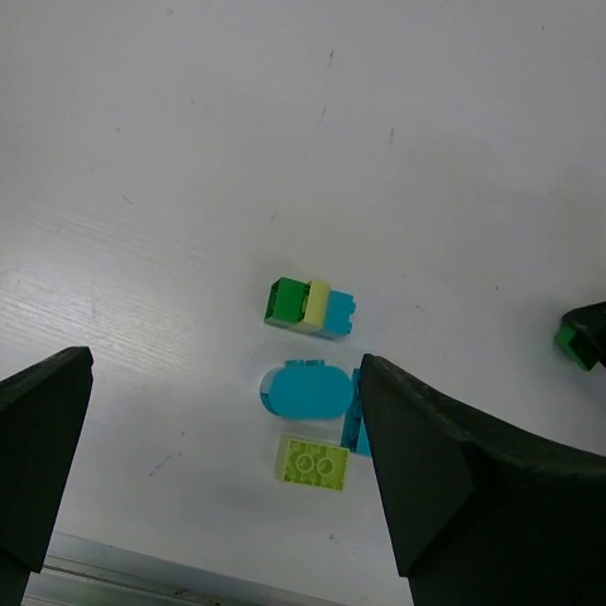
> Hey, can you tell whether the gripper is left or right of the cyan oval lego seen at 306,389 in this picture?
left
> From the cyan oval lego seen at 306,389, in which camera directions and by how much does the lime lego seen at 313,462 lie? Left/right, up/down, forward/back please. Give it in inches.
right: 0.2 in; down: 2.1 in; forward: 0.2 in
